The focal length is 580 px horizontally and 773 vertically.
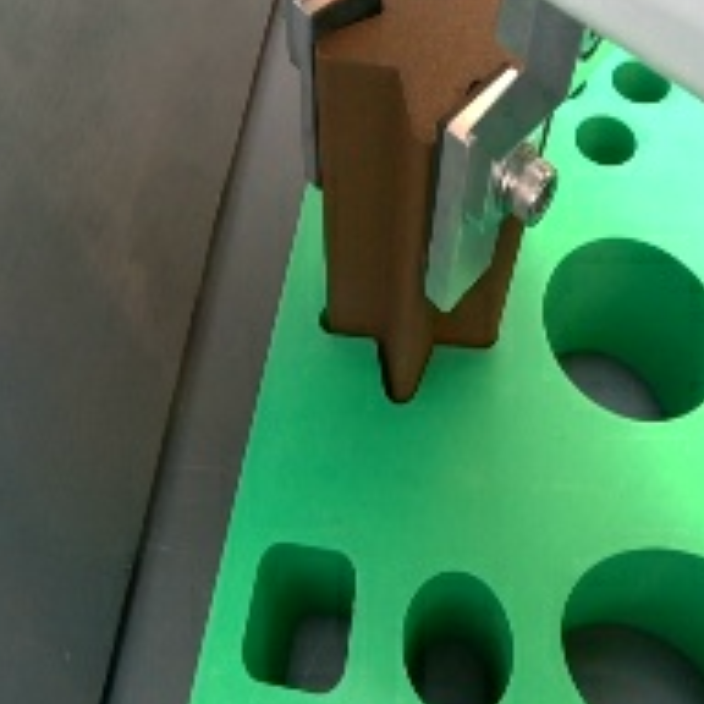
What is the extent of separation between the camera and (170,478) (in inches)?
8.88

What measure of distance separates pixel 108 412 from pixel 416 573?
12.9 centimetres

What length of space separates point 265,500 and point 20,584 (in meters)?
0.085

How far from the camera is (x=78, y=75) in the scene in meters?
0.243

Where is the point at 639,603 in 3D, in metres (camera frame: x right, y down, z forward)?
(0.084, 0.055, 0.167)

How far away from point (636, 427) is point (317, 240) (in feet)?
0.365

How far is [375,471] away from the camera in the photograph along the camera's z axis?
0.535 ft

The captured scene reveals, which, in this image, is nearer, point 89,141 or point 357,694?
point 357,694

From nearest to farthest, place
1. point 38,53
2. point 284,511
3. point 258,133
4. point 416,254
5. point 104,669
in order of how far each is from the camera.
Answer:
1. point 416,254
2. point 284,511
3. point 104,669
4. point 38,53
5. point 258,133

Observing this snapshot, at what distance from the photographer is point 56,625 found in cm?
18.5

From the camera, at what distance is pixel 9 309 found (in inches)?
7.85

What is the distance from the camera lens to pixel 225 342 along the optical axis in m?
0.251

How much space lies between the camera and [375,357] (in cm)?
17.8

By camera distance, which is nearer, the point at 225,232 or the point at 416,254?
the point at 416,254

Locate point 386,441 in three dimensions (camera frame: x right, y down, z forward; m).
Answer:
(0.010, 0.019, 0.167)

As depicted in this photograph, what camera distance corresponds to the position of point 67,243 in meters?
0.221

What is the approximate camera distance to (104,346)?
0.221 meters

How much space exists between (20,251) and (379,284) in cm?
13.7

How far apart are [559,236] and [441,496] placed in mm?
82

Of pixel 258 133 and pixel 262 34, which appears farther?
pixel 262 34

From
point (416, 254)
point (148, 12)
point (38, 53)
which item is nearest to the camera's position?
point (416, 254)

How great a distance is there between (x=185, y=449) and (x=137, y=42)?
0.150 meters

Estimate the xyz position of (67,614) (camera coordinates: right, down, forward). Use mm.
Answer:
(-92, 64, 188)
